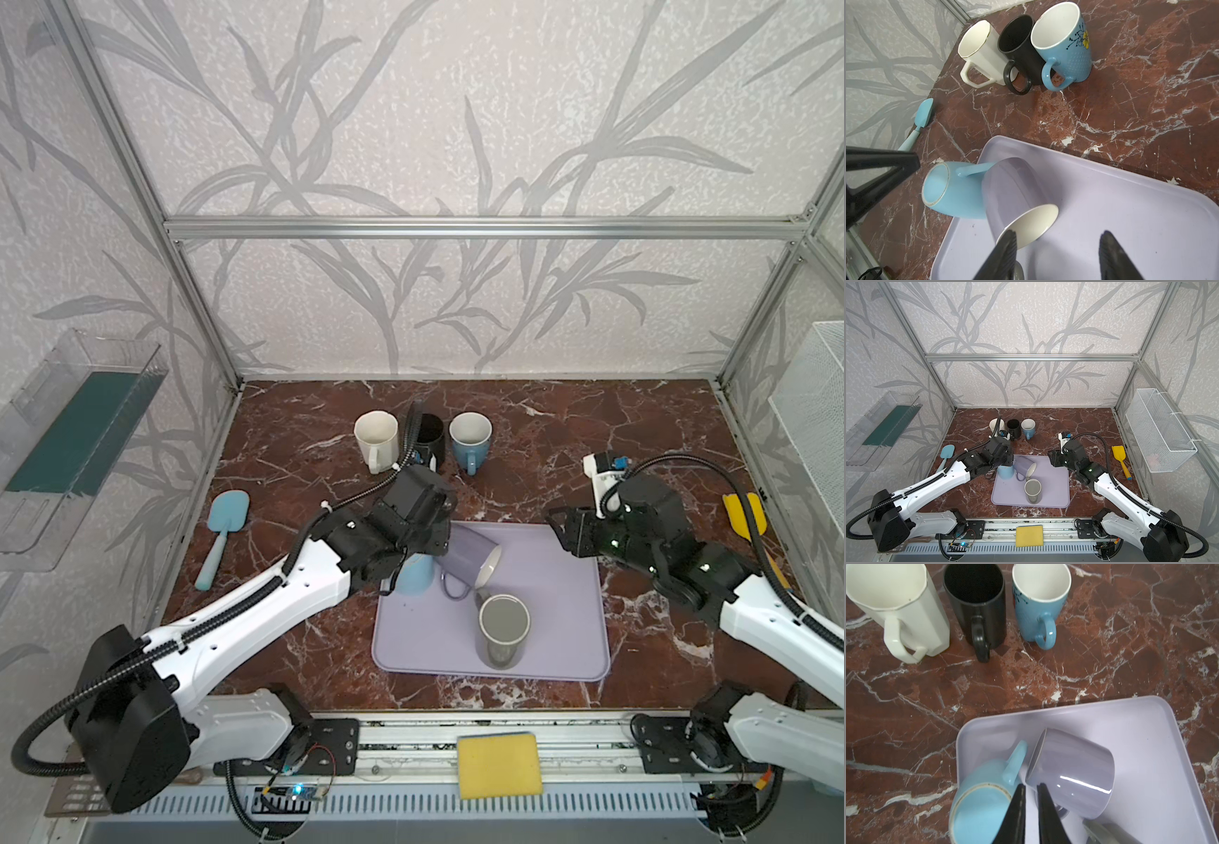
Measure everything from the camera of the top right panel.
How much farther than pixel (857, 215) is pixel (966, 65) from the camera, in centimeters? 19.0 centimeters.
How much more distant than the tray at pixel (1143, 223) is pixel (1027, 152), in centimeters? 13.4 centimeters.
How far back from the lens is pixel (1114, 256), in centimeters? 7.3 centimeters.
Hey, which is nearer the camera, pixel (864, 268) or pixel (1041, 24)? Pixel (1041, 24).
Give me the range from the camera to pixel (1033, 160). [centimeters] 34.2 centimeters.
